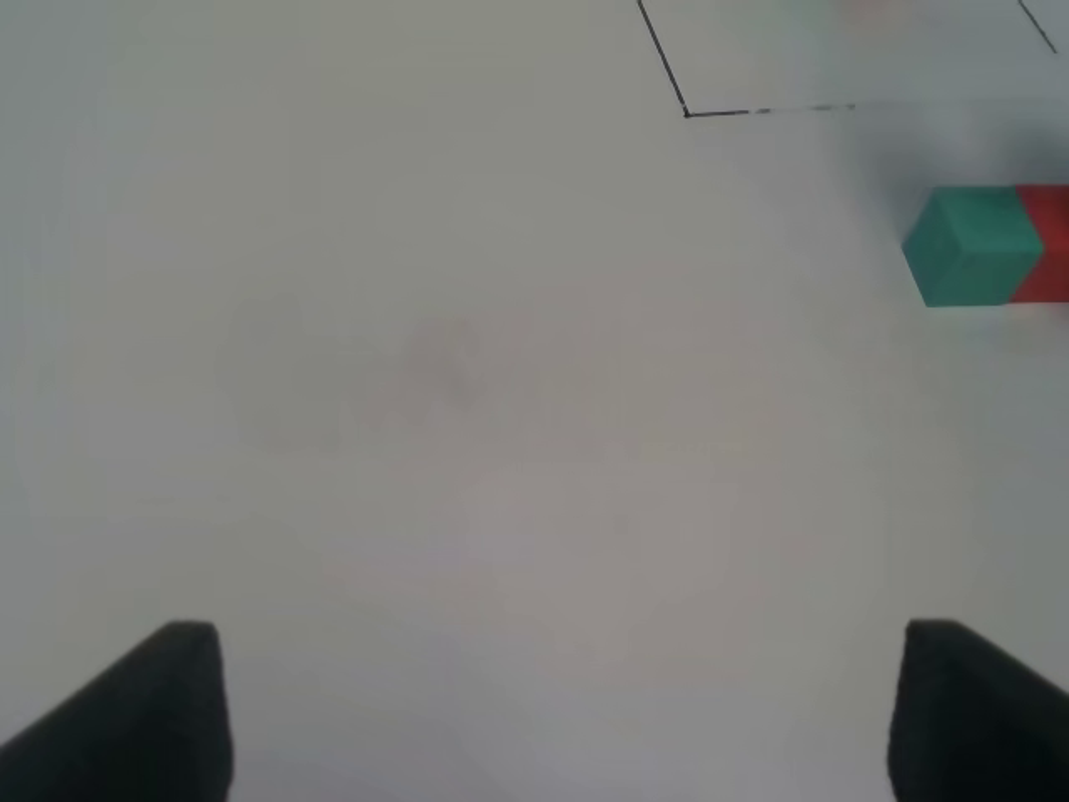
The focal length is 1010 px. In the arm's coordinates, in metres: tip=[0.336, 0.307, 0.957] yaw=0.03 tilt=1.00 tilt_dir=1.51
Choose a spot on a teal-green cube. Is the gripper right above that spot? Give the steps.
Teal-green cube: at (974, 243)
Spot straight below the gripper: below the image
Offset right in the image: about 0.216 m
Offset up in the image: about 0.267 m
Image right, in the arm's axes = (cos(yaw), sin(yaw)) = (cos(0.03), sin(0.03)) = (1.000, 0.030)
Image up, in the arm's axes = (-sin(yaw), cos(yaw)) = (-0.030, 1.000)
Move = offset right * image right + offset up * image up = 0.216 * (1.000, 0.030) + 0.267 * (-0.030, 1.000) = (0.208, 0.273) m
New position = tip + move = (0.336, 0.307) + (0.208, 0.273) = (0.544, 0.580) m
Length of the move = sqrt(0.208^2 + 0.273^2) = 0.343 m
Lined up (within 0.02 m)? 0.343 >= 0.02, so no
